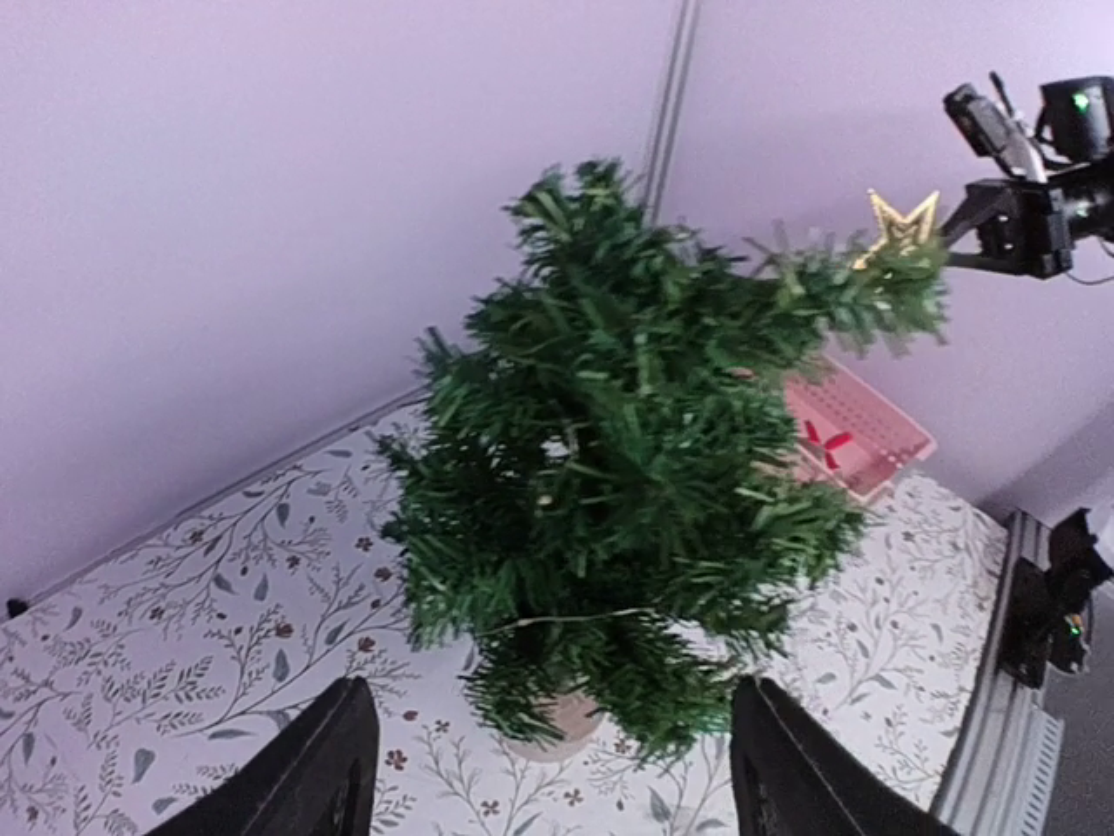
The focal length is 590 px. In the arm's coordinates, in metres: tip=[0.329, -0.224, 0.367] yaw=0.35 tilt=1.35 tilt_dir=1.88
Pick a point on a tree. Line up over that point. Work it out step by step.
Tree: pixel (601, 497)
Where the gripper would land: below the picture
Gap right in the picture ≈ 0.021 m
Gap up in the picture ≈ 0.089 m
Picture right, in the arm's axes = (cos(yaw), sin(yaw)) = (cos(0.35), sin(0.35)) = (0.939, 0.343)
Picture up, in the arm's axes = (-sin(yaw), cos(yaw)) = (-0.343, 0.939)
Move = gap right · picture right + gap up · picture up = 0.021 · (0.939, 0.343) + 0.089 · (-0.343, 0.939) = (-0.011, 0.091) m
Target = tip + move = (0.329, -0.224) + (-0.011, 0.091) = (0.318, -0.133) m
Distance to move = √((-0.011)² + 0.091²) = 0.092 m
Lined up to begin with (within 0.02 m)? 0.092 ≥ 0.02, so no
